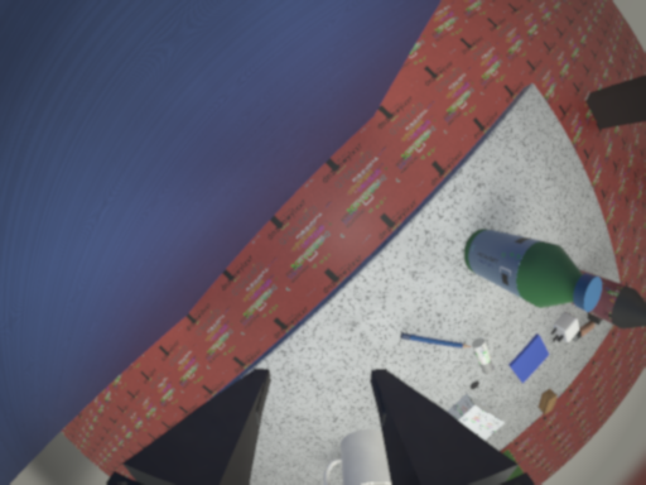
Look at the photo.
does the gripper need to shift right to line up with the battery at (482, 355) Yes
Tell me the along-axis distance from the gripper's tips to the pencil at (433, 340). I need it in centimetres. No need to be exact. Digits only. 21
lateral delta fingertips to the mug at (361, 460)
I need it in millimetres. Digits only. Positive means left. -61
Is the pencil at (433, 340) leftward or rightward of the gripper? right
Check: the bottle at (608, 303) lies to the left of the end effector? No
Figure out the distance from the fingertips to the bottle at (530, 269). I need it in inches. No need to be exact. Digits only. 8
